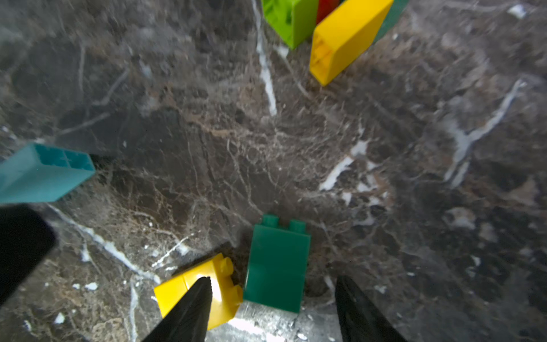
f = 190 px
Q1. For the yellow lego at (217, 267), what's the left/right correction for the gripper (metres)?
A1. Left 0.031 m

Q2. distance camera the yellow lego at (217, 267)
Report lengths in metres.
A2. 0.111 m

